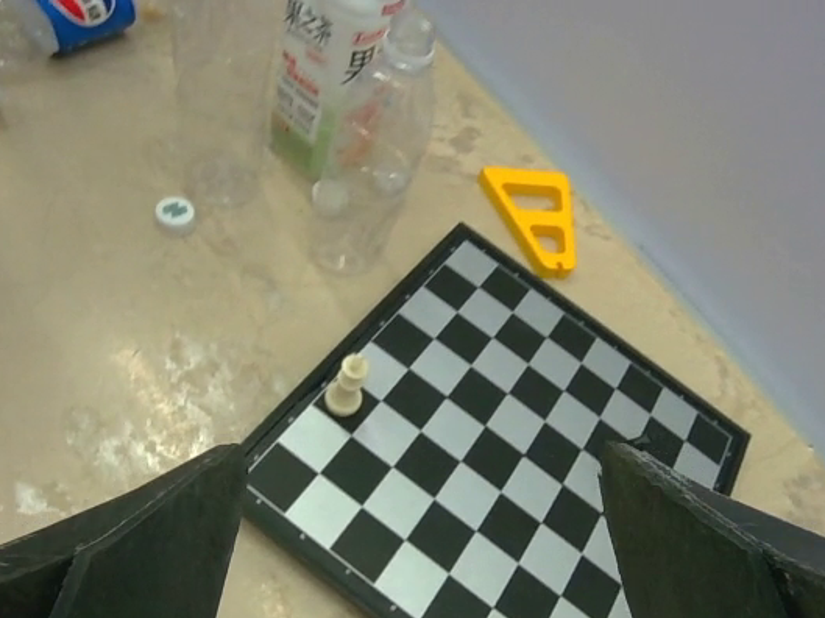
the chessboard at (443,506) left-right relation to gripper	Right.
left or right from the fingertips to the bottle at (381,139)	Left.
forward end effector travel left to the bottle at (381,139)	286 mm.
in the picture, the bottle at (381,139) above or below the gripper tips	Above.
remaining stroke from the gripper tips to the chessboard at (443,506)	121 mm.
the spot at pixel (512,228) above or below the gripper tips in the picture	Above.
